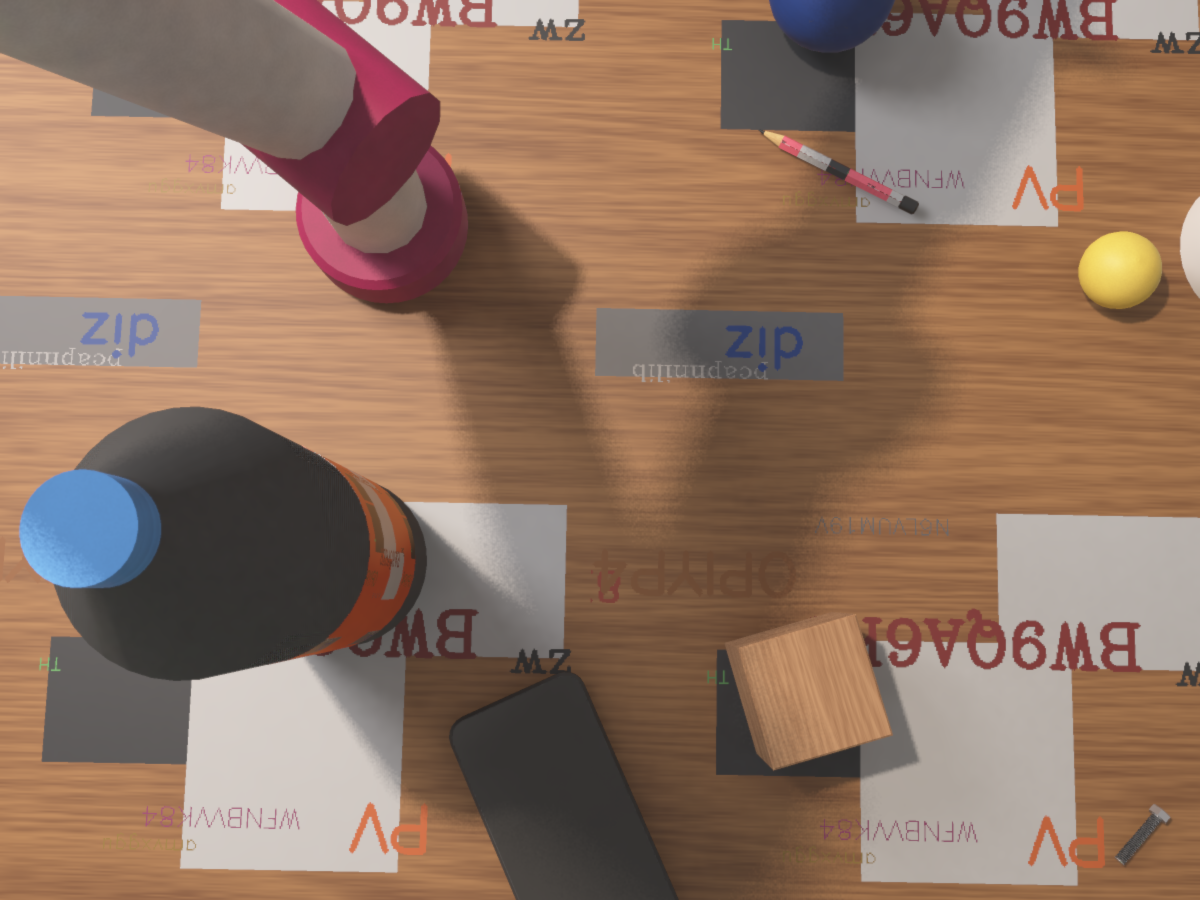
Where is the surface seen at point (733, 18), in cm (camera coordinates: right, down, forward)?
(7.4, -23.8, 64.1)

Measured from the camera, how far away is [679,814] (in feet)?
1.930

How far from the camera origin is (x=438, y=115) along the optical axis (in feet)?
1.569

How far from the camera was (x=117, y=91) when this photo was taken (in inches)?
13.08

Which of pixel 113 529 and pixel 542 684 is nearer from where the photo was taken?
pixel 113 529

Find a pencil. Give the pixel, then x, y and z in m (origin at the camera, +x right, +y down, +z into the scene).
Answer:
[843,172], at (0.131, -0.149, 0.623)

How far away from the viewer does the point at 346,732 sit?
59.2 centimetres

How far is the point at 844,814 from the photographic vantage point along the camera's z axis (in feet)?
1.932

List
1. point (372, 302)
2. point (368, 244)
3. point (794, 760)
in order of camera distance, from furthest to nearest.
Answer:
1. point (372, 302)
2. point (368, 244)
3. point (794, 760)

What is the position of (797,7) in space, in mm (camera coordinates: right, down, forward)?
(100, -225, 590)

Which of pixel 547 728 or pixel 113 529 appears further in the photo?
pixel 547 728

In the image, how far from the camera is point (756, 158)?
0.631 meters

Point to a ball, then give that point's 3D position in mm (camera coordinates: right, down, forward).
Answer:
(1120, 270), at (263, -91, 586)

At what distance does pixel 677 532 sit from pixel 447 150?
0.241m

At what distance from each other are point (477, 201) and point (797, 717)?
316mm

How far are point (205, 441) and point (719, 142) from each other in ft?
1.223

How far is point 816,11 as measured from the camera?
0.586 m

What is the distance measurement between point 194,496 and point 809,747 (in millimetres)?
321

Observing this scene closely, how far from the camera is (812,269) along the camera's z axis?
62.3 cm
